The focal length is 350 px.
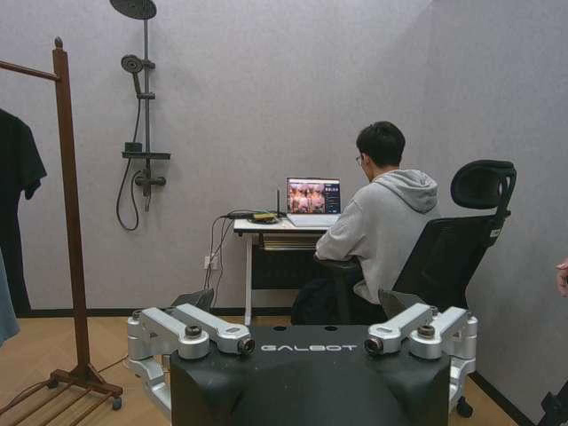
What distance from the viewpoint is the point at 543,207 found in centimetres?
138.9

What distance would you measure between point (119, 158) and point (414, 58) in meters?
2.030

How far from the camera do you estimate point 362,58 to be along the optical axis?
225.4cm

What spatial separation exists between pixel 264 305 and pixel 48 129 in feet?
5.921

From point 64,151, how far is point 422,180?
1.404m

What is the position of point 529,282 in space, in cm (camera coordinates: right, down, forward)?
(104.9, 28.2, 145.3)

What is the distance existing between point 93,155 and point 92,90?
40.2cm

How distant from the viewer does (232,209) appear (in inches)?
91.91

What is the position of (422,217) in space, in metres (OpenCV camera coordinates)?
(0.533, 0.008, 1.297)

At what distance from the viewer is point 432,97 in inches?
87.35

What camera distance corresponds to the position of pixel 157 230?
2.309 meters

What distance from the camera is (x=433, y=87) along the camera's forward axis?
2.208 meters

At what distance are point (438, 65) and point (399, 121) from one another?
0.397 m

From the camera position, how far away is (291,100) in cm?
225.6

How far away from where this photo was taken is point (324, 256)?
1.396 m

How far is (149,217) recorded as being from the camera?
7.513 ft

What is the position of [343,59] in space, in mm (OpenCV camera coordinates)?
(406, -1012, 2244)

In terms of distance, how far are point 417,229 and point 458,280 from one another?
29.7 cm
